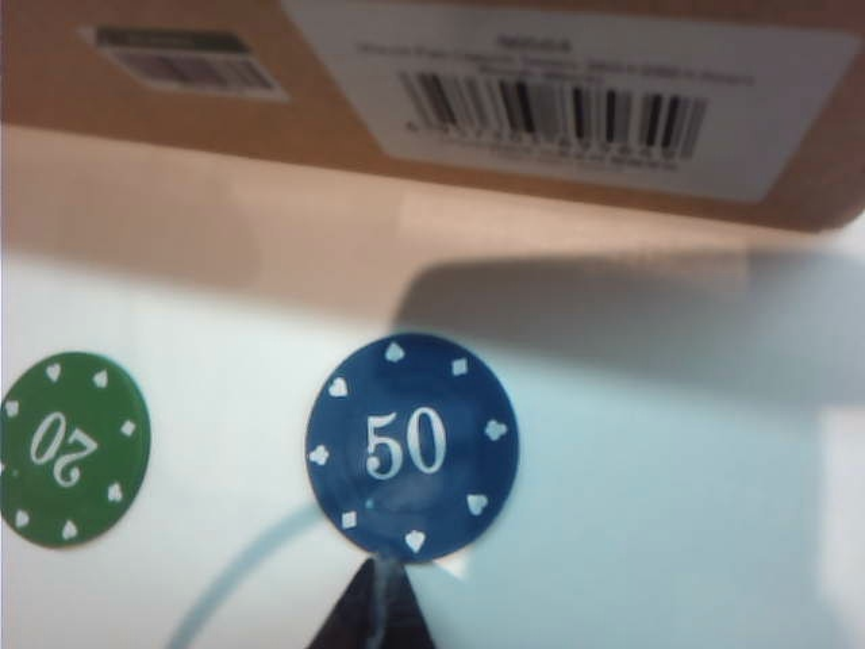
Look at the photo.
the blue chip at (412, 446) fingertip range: 0.8 inches
